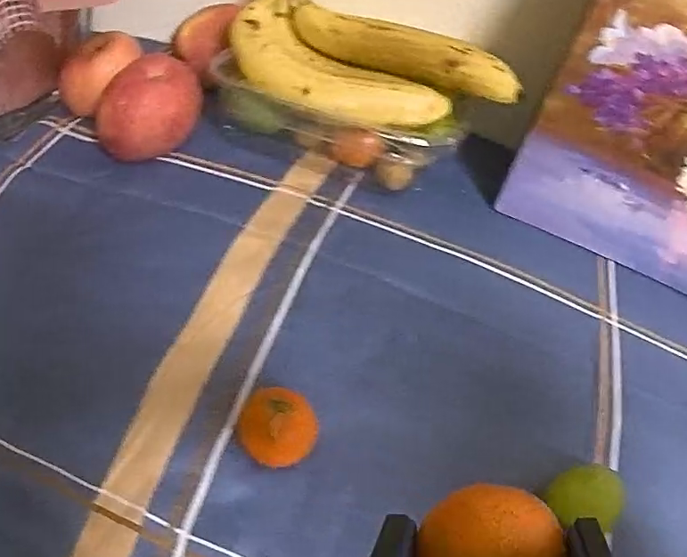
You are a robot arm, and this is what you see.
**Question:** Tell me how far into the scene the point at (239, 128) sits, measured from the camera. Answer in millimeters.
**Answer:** 401 mm

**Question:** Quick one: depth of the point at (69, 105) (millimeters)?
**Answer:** 379 mm

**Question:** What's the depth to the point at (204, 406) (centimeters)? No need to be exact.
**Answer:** 25 cm

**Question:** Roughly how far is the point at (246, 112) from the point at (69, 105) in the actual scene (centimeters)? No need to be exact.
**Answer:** 15 cm

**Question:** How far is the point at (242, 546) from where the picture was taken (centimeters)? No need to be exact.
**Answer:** 21 cm

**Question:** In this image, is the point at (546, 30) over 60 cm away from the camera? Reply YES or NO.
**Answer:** NO

